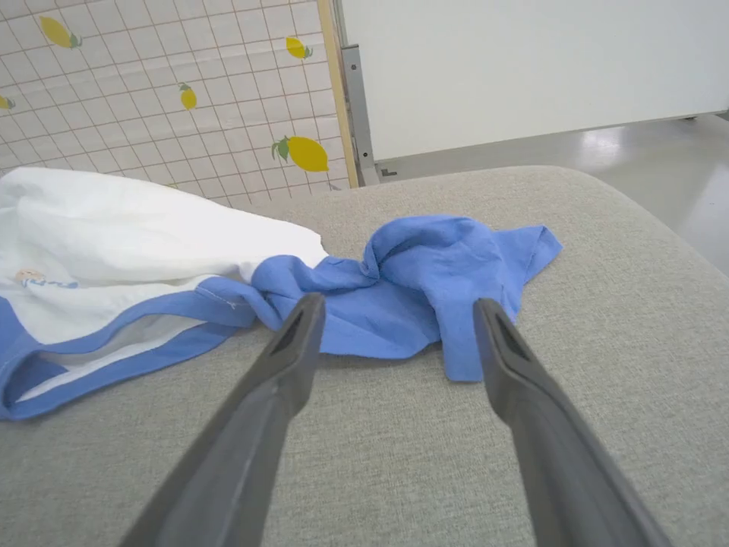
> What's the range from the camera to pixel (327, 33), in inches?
Its depth is about 27.5 in.
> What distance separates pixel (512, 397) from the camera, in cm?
About 7.7 cm.
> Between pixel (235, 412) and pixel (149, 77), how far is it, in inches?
Estimated: 33.9 in.
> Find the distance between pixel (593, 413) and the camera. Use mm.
It's 190 mm away.
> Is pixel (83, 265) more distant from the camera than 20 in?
No.
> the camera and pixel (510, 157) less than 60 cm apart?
No.
